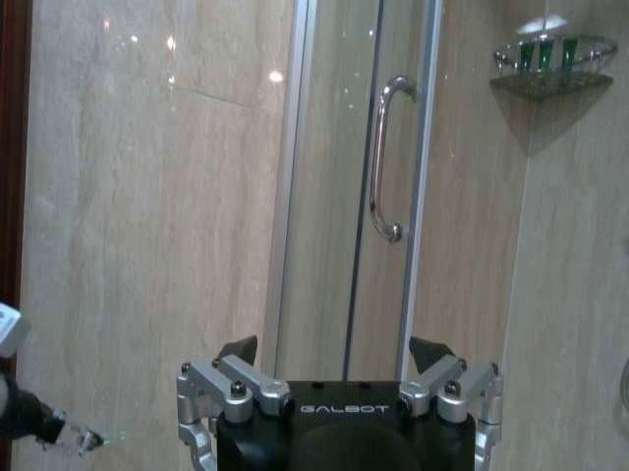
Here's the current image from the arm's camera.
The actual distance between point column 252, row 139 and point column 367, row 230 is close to 0.43 m.
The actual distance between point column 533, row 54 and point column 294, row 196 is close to 0.77 m.
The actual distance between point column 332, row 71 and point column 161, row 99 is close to 0.40 m.
